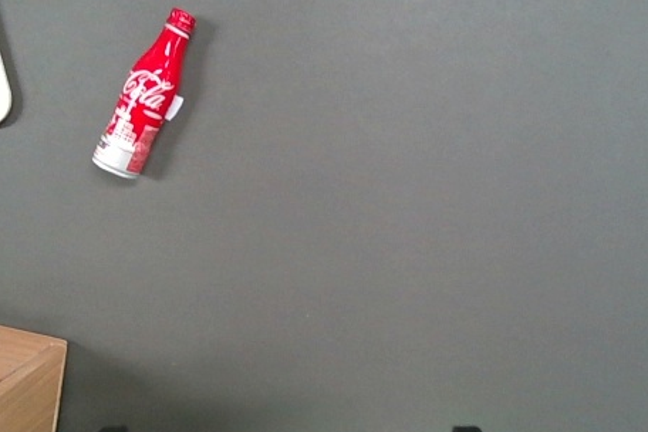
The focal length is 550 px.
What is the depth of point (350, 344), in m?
0.677
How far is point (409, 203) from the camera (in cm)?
64.3
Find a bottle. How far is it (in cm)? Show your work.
Pixel: (149, 100)
Endpoints: (116, 173), (189, 15)
Apparent span = √((189 − 116)² + (173 − 15)²) = 174 px
Physical span ≈ 18.7 cm
Depth = focal length × physical span / apparent span = 550 × 18.7 / 174 = 59.1 cm
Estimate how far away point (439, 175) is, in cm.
63.6
